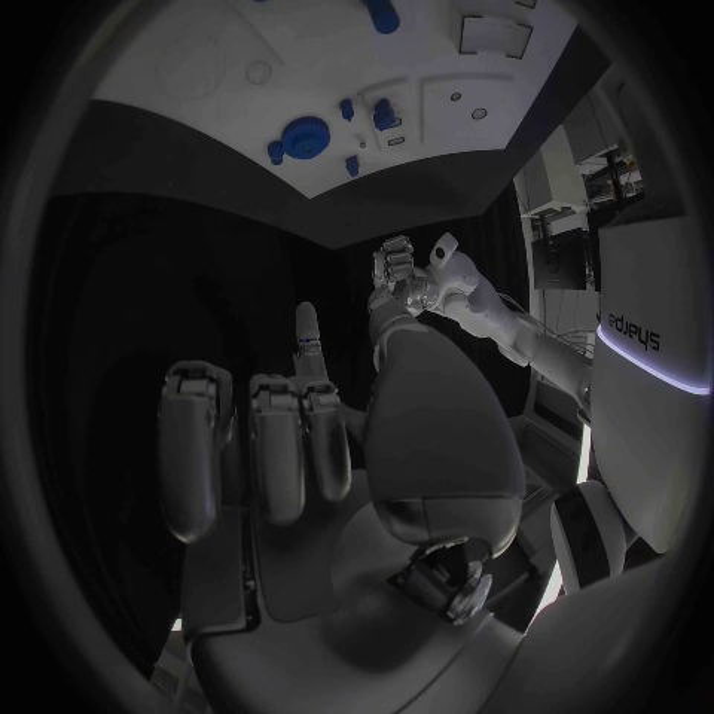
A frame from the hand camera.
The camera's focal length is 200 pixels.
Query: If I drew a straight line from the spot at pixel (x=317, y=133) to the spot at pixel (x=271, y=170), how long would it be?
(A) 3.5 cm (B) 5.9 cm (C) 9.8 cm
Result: (C)
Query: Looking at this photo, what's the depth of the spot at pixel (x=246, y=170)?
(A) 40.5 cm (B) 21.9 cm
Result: (B)
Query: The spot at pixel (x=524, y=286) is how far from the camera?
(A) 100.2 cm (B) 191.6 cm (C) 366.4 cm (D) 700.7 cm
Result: (A)
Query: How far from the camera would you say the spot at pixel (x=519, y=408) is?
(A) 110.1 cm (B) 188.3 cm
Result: (A)
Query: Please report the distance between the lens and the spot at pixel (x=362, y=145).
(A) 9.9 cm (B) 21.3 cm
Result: (B)
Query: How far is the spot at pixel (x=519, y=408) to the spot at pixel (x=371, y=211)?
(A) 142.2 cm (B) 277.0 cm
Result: (A)
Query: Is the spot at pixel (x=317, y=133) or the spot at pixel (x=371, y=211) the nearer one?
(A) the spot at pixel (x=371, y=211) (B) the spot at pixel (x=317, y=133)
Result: (B)
